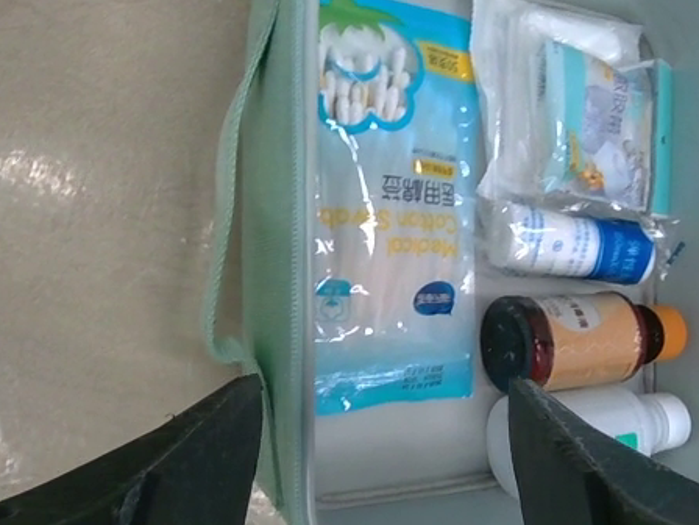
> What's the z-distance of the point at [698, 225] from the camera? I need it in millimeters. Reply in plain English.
In camera coordinates, the point at [698, 225] has a depth of 288 millimeters.
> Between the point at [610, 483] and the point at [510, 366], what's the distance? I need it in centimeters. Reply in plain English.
The straight-line distance between the point at [610, 483] and the point at [510, 366] is 18.8 centimeters.
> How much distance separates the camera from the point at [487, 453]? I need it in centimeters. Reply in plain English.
The depth of the point at [487, 453] is 28.1 centimeters.
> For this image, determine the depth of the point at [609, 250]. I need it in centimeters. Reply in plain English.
Looking through the camera, the point at [609, 250] is about 27.5 centimeters away.
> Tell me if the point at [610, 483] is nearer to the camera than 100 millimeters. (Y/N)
Y
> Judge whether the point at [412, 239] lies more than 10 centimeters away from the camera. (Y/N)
Y
